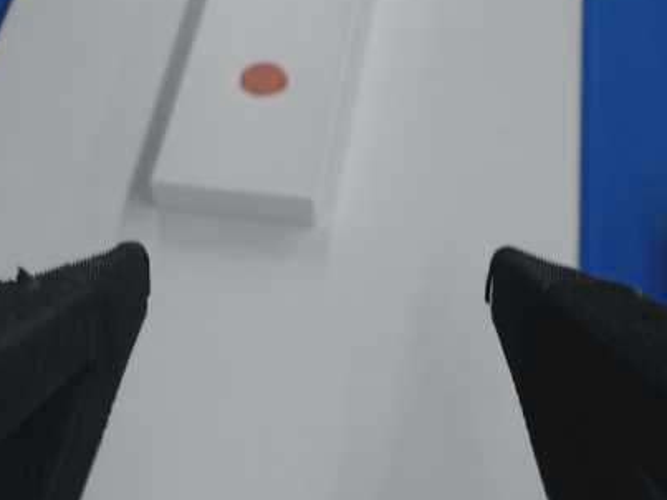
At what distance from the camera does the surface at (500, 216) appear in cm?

34.7 centimeters

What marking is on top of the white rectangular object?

A round orange-red dot

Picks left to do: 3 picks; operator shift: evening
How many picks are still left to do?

3 picks

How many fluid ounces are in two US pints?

32 US fluid ounces

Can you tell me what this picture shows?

A flat white box-like object with a reddish dot lies on a white surface with blue along its edge, seen between two black gripper fingers.

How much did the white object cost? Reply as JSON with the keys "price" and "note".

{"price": null, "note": "The price can't be told from the photo."}

